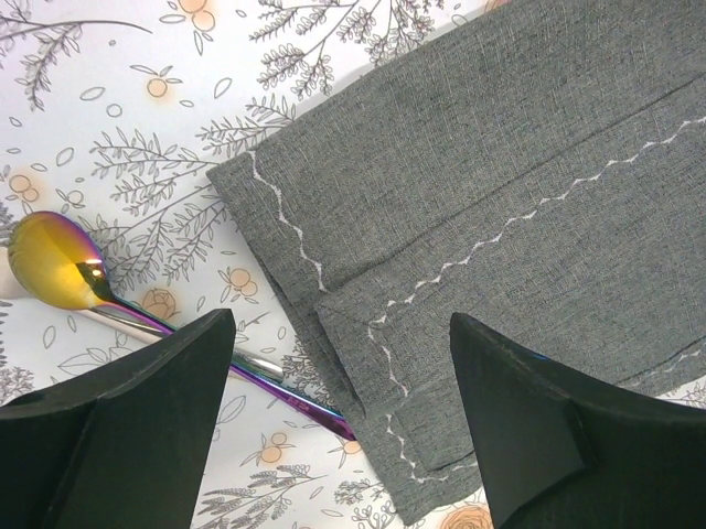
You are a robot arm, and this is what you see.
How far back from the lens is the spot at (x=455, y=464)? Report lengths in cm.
26.8 cm
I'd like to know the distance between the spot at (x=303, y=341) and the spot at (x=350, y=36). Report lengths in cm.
15.4 cm
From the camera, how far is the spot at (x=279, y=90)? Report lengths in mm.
206 mm
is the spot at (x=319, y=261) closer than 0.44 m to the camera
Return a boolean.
True
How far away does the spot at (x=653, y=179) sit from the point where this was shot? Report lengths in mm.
240 mm
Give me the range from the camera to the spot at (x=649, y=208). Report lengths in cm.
24.4 cm
